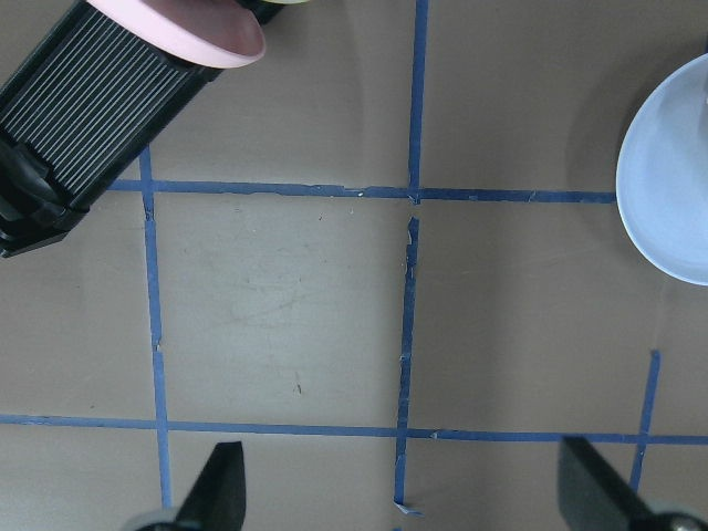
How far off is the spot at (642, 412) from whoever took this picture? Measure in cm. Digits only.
50.1
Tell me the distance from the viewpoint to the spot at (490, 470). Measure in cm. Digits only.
51.7
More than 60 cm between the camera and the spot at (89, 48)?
no
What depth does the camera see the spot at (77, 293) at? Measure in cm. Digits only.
47.9
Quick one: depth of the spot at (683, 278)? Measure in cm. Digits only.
44.2
